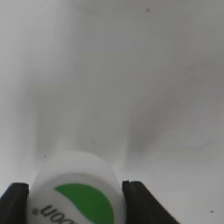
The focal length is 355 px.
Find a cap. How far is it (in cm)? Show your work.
Location: (77, 217)
Edge pixels: (27, 206), (124, 206)
Size in the image = 124 - 27 = 97 px
True size: about 2.9 cm
Depth = focal length * true size / size in the image = 355 * 2.9 / 97 = 10.6 cm
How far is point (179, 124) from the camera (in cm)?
13.4
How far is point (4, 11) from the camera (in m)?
0.127
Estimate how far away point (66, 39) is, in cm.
12.8
